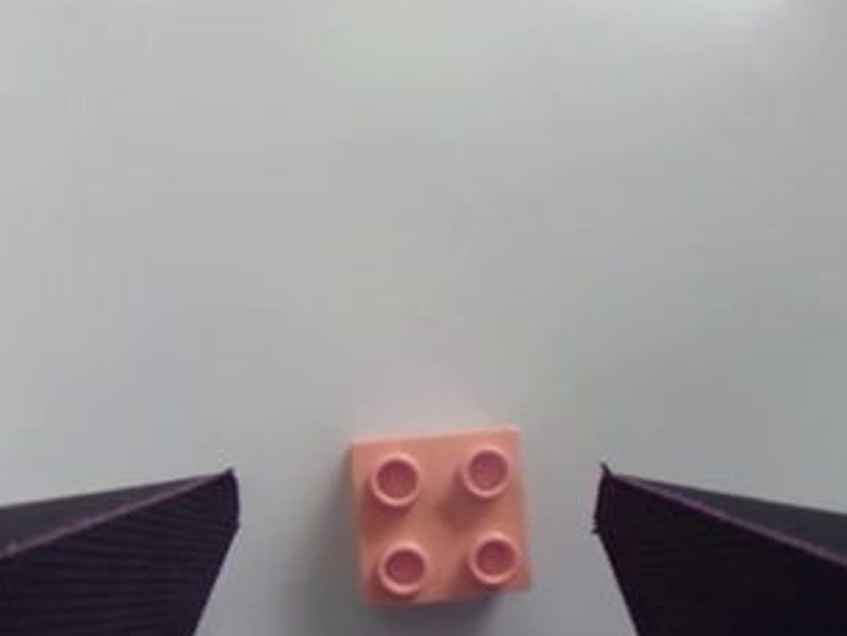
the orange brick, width 0.03 metres
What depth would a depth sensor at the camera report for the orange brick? 0.11 metres
